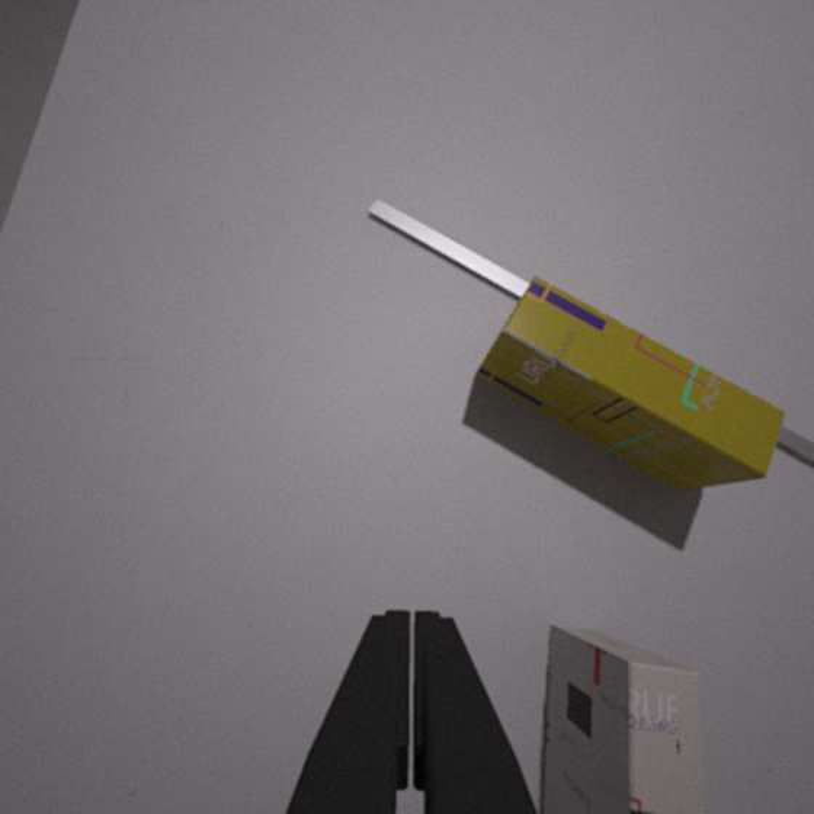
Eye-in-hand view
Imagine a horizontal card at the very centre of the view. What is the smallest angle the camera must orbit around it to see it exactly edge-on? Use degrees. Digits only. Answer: 72
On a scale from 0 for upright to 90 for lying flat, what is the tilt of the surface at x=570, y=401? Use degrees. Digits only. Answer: 0
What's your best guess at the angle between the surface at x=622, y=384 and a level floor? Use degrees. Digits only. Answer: 1
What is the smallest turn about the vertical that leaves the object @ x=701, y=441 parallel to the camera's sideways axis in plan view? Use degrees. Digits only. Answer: 31
